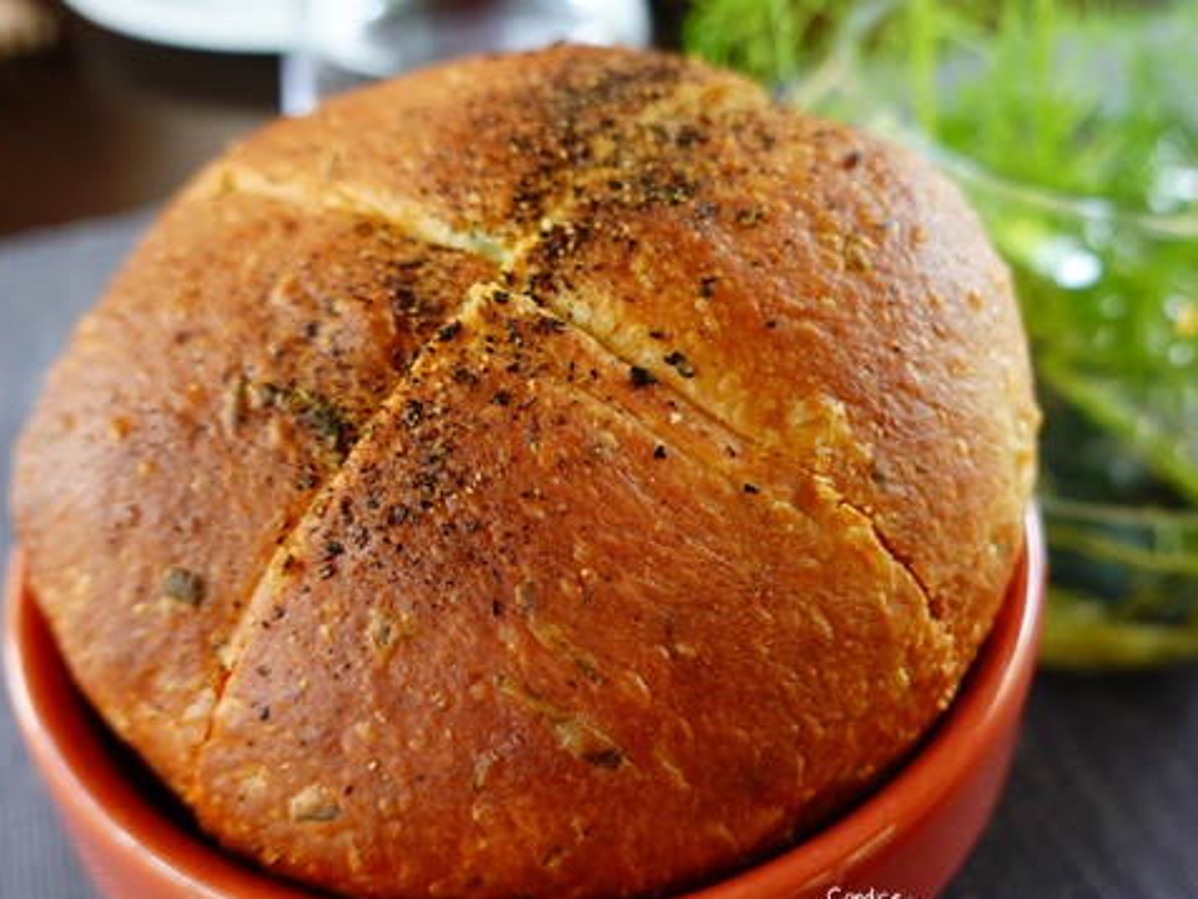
| the golden brown bread crust camera depth (millimeters) | 223 |
